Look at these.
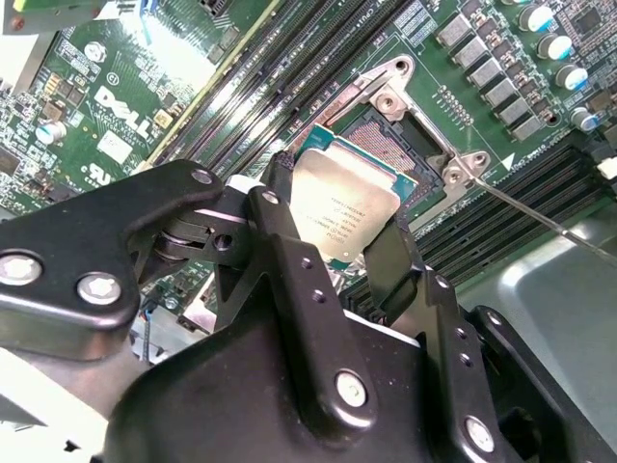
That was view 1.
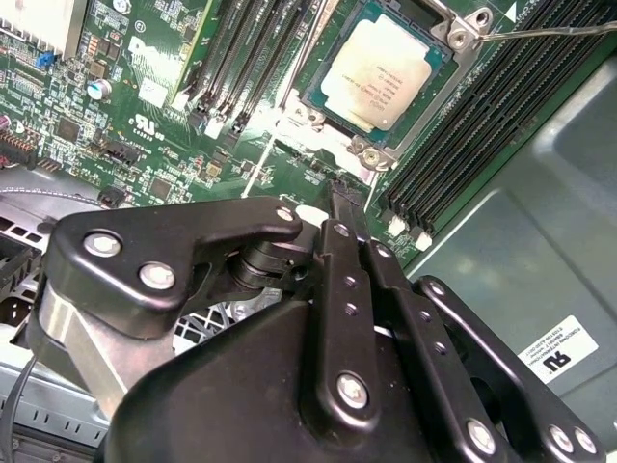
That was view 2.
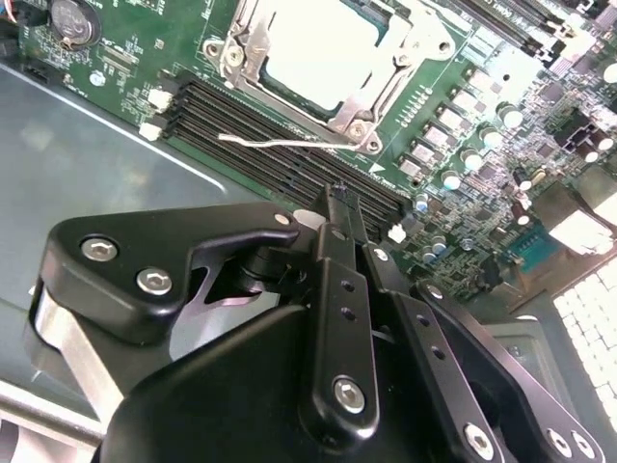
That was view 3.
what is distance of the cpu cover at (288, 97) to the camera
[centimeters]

19.1 centimetres.

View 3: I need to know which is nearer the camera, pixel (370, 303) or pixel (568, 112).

Pixel (370, 303).

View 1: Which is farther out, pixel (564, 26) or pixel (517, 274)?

Pixel (517, 274).

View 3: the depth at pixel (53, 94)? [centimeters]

20.8 centimetres.

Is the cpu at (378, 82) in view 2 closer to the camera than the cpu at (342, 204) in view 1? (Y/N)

N.

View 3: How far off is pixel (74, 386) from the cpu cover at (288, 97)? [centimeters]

15.5 centimetres.

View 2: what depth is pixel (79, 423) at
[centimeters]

23.1 centimetres.

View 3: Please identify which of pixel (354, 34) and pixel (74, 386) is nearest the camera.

Pixel (74, 386).

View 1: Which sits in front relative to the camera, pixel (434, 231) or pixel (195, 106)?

Pixel (195, 106).

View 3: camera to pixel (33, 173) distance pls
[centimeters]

17.0 centimetres.

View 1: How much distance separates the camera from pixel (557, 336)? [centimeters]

16.6 centimetres.

